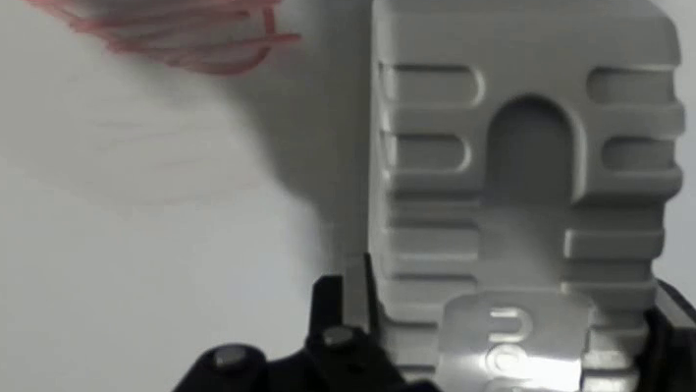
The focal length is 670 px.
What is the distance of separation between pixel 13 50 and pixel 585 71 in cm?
12.7

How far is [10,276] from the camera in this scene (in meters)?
0.189

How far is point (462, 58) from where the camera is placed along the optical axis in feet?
0.403

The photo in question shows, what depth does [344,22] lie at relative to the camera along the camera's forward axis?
0.524 feet

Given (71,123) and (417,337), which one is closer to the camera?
(417,337)

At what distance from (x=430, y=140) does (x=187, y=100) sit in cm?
6.9

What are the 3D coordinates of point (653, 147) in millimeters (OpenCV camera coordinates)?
(58, -9, 127)

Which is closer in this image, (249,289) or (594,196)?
(594,196)

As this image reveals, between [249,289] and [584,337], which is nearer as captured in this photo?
[584,337]

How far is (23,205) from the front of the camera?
17.6cm

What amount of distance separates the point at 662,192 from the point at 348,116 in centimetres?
7.6

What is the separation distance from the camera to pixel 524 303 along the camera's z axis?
0.443ft

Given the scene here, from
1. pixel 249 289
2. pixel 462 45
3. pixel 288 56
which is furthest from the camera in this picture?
pixel 249 289

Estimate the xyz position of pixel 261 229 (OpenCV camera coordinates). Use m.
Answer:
(-0.024, 0.009, 0.184)

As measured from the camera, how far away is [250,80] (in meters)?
0.164

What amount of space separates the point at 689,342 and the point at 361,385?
0.064m

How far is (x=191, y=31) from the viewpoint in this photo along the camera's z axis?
0.518 feet

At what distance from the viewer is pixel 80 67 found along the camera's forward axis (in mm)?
161

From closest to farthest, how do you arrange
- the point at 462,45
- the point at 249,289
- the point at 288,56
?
1. the point at 462,45
2. the point at 288,56
3. the point at 249,289

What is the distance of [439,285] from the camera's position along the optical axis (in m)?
0.133

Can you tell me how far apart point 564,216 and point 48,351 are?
0.157 meters

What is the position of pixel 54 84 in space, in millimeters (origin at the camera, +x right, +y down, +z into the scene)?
(-70, -27, 162)

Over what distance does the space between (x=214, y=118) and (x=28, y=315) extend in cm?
8.6
